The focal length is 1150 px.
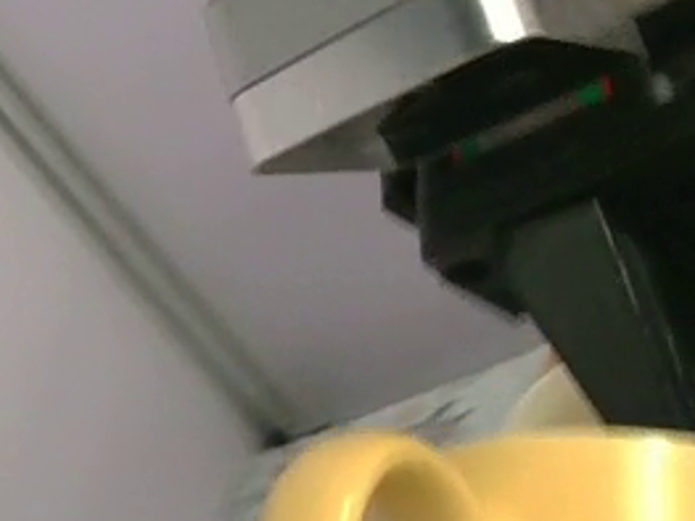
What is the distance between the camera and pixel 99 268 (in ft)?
2.640

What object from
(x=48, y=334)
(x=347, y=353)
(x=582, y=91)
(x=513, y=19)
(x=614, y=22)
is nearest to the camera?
(x=513, y=19)

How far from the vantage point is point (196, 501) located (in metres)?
0.809

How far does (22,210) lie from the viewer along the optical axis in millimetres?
752

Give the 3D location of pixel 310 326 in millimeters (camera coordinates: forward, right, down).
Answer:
(868, -30, 48)

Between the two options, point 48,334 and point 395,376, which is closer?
point 48,334

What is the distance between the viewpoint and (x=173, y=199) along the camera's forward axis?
0.812 meters

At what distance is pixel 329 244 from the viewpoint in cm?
82.4

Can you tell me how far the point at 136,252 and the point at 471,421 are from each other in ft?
0.861

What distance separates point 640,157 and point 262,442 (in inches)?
30.00

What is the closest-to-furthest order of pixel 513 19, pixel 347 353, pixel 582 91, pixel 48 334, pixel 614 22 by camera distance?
1. pixel 513 19
2. pixel 614 22
3. pixel 582 91
4. pixel 48 334
5. pixel 347 353

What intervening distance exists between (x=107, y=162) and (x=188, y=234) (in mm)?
80

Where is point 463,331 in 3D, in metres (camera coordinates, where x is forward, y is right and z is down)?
(0.860, 0.083, 0.050)

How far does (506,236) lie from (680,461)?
0.146 ft

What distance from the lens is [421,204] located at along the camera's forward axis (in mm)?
193

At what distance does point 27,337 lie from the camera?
0.715m

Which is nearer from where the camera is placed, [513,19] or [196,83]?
[513,19]

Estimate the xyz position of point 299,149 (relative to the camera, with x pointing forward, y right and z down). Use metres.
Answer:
(0.139, -0.006, -0.014)

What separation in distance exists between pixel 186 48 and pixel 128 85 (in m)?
0.051

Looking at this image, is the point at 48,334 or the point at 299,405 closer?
the point at 48,334

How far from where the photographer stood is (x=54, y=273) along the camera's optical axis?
2.492 ft

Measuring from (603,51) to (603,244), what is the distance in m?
0.034

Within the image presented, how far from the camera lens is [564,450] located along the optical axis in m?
0.153
